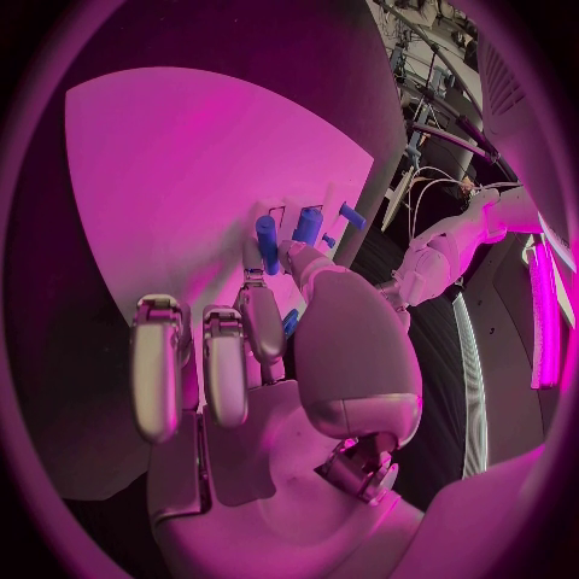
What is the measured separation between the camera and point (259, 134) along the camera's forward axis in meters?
0.087

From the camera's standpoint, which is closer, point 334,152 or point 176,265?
point 176,265

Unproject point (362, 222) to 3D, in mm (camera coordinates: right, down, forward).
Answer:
(115, -79, 220)

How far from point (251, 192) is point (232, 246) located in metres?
0.037

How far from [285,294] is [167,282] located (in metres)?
0.196

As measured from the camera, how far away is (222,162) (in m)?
0.081

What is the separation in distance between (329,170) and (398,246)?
2595 mm

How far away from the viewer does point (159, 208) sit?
6.6 cm

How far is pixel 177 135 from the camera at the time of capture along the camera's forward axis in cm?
5.5

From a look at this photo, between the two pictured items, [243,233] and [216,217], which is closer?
[216,217]

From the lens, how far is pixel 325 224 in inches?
8.84

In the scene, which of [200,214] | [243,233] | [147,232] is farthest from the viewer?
[243,233]

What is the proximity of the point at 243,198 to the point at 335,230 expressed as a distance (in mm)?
213

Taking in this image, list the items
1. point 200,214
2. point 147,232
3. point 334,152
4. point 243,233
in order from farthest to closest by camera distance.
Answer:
1. point 334,152
2. point 243,233
3. point 200,214
4. point 147,232

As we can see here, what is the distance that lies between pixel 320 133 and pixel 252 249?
0.109 metres

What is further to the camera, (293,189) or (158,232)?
(293,189)

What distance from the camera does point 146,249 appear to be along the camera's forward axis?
70 mm

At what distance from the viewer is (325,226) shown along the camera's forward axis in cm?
22.6

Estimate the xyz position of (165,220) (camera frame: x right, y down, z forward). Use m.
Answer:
(-0.066, -0.030, 0.072)

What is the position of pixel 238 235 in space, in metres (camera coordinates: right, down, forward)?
(-0.037, -0.033, 0.122)

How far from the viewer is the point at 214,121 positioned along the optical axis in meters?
0.063

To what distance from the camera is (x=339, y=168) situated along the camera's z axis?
180 millimetres

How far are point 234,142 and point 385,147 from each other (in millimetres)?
380
